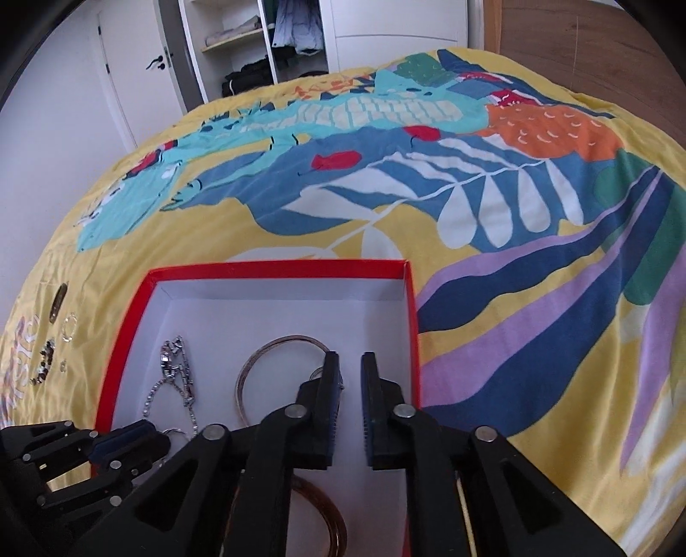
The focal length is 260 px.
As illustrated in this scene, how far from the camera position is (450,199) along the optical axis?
0.743 feet

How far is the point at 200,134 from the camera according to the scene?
0.485m

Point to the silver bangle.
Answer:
(257,356)

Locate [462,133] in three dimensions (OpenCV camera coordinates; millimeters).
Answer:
(171, -241, 321)

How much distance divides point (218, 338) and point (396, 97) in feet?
1.928

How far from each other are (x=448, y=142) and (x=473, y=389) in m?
0.316

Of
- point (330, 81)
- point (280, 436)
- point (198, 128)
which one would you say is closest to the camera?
point (280, 436)

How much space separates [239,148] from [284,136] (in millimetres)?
80

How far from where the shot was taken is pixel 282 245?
8.31 inches

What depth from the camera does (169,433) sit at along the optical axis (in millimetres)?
133

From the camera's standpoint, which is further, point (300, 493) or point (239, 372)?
point (239, 372)

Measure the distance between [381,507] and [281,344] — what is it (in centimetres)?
11.6

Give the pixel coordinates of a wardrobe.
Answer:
[266, 47]

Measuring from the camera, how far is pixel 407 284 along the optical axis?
0.480ft

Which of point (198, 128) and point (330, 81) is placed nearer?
point (198, 128)

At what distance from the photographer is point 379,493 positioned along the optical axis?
108 millimetres

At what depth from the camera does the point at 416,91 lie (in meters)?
0.516

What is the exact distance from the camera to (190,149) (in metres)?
0.439

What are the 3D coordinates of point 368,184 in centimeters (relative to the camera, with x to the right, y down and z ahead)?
(1.8, -10.2, 23.6)
